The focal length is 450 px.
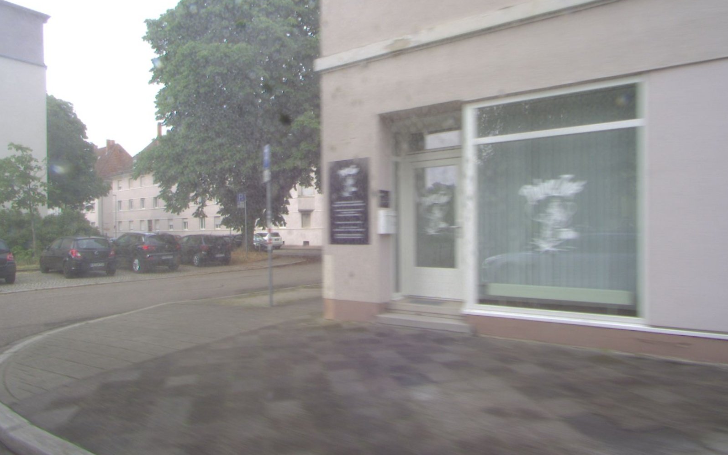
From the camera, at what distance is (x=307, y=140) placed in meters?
21.7

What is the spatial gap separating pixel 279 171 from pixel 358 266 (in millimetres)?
16546

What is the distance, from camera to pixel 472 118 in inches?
236

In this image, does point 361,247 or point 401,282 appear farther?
point 401,282

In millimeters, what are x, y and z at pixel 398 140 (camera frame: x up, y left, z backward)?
(1351, -551, -7345)

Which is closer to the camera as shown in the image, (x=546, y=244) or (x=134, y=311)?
(x=546, y=244)

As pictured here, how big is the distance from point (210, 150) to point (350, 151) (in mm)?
17184

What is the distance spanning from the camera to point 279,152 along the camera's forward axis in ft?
70.5

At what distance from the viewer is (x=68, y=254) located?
15.7 m

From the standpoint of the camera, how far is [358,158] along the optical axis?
6786mm

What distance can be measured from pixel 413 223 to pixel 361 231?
1.00m

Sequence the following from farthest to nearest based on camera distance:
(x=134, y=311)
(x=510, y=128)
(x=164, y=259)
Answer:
(x=164, y=259) > (x=134, y=311) > (x=510, y=128)

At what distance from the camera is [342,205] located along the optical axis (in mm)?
6929

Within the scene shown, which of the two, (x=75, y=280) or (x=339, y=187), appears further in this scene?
(x=75, y=280)

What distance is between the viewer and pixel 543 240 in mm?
5810

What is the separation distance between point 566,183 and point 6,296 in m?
12.3

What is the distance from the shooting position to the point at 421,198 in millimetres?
7187

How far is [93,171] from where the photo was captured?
1387 inches

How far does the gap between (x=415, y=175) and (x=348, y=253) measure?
1662mm

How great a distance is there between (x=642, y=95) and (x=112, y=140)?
8667 cm

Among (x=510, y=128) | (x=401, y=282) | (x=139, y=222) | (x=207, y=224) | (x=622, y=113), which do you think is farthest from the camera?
(x=139, y=222)

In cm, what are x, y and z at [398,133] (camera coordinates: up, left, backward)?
(146, -56, -733)

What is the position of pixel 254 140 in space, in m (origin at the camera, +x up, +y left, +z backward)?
(4.59, 6.06, -24.53)
